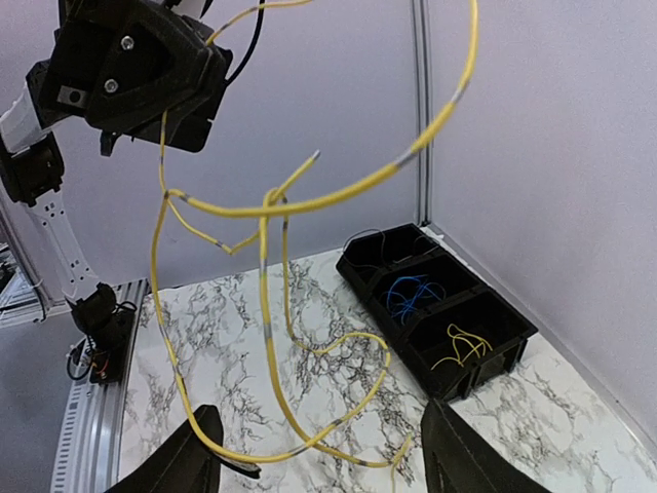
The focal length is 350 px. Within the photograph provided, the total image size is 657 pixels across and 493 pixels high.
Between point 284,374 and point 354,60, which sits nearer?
point 284,374

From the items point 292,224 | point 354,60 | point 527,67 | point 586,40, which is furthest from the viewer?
point 292,224

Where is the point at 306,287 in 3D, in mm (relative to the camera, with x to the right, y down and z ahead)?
(-28, 88, 716)

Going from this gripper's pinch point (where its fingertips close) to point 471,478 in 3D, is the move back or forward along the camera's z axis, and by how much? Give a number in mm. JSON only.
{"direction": "back", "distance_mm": 34}

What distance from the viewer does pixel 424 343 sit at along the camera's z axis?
523 millimetres

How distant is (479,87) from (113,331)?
2.735 feet

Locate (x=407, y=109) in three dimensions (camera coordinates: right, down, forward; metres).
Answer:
(0.206, -0.318, 0.782)

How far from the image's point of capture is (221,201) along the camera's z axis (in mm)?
770

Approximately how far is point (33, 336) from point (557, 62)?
1.164 meters

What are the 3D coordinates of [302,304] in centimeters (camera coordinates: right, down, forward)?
(-3.4, 11.6, 67.0)

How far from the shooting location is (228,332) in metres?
0.620

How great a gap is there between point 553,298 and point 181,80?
626mm

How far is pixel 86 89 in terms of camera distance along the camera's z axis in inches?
5.50

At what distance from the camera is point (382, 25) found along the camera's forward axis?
67.3 cm

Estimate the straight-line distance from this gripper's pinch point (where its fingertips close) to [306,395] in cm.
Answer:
43.1

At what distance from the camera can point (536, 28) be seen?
0.400 metres

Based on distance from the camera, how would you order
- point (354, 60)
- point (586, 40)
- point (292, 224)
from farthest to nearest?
point (292, 224)
point (354, 60)
point (586, 40)

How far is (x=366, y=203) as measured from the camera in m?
0.866

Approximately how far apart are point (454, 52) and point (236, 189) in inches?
21.88

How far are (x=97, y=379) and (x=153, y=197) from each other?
15.90 inches

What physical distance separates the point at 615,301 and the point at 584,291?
2.43 inches

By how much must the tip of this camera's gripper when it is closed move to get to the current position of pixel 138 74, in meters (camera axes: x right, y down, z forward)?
(-0.083, -0.128, 0.039)

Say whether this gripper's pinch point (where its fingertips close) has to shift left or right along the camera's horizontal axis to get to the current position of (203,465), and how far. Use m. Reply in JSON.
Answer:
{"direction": "left", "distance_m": 0.032}

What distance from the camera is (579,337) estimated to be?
46.2 centimetres

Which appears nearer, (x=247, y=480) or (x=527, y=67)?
(x=247, y=480)

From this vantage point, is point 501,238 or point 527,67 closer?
point 527,67

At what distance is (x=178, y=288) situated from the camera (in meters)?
0.755
